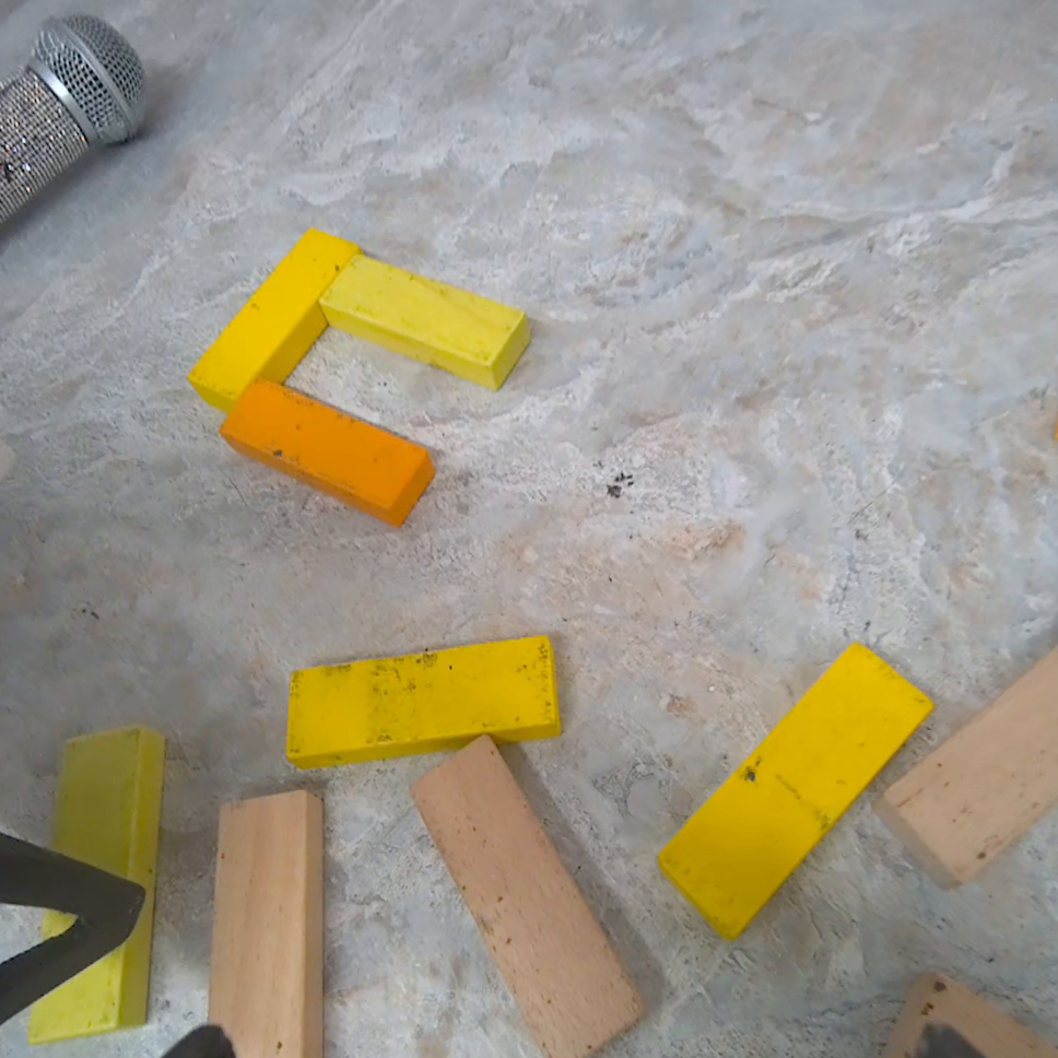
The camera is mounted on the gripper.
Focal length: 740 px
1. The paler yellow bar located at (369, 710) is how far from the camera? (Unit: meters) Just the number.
0.246
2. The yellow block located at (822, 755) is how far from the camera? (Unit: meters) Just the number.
0.219
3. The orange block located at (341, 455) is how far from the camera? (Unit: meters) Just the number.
0.290
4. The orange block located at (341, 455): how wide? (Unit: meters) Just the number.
0.031
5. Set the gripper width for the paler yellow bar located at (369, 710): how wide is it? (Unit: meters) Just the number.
0.031
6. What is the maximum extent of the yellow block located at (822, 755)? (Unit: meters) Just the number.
0.090
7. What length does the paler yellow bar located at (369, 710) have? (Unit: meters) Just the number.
0.091
